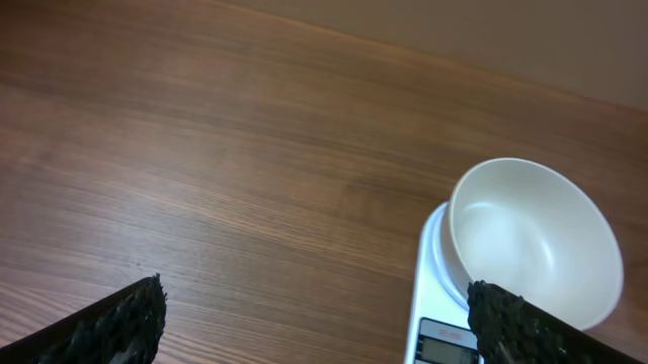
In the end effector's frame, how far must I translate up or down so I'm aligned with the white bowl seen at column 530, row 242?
6.0 in down
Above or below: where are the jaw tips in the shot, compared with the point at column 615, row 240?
below
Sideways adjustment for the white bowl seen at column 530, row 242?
9.2 in right
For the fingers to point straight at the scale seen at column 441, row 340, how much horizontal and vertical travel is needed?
4.7 in right and 8.6 in down
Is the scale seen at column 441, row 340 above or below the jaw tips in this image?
below
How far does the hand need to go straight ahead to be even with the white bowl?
approximately 9.2 in
